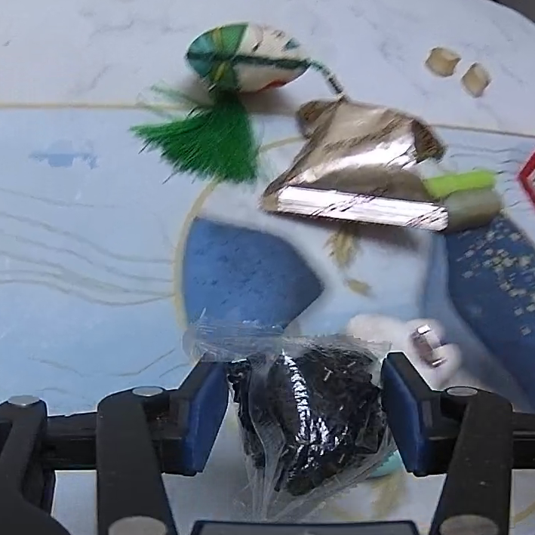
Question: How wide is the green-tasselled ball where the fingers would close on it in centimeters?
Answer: about 4.1 cm

